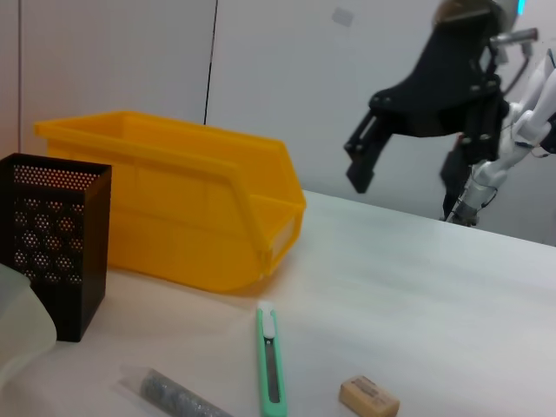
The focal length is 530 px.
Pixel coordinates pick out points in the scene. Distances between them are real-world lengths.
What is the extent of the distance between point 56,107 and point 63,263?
0.832 feet

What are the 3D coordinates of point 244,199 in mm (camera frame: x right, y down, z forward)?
(-22, -9, 418)

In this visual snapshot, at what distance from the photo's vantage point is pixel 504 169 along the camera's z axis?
73.49 inches

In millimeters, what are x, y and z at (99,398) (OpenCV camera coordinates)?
(-102, 112, 317)

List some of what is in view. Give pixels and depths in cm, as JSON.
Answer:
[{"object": "pen holder", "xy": [52, 235], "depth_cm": 34.1}, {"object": "yellow bin", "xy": [175, 209], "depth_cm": 44.0}, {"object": "eraser", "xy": [369, 395], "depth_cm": 33.4}, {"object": "knife", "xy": [271, 360], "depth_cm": 36.6}]

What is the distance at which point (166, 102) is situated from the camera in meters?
0.75

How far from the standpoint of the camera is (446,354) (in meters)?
0.43

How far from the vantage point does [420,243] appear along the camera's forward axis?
2.208 ft

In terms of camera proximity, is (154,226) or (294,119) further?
(294,119)

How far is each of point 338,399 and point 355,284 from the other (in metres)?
0.19

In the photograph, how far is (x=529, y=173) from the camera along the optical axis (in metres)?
2.28

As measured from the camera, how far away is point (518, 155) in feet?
6.01

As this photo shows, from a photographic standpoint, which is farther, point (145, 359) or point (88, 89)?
point (88, 89)

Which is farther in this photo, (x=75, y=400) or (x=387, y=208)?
(x=387, y=208)

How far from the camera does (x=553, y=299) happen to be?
22.18 inches

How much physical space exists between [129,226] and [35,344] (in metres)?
0.19

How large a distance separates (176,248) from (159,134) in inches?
6.41

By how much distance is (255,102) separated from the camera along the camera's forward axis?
854 mm
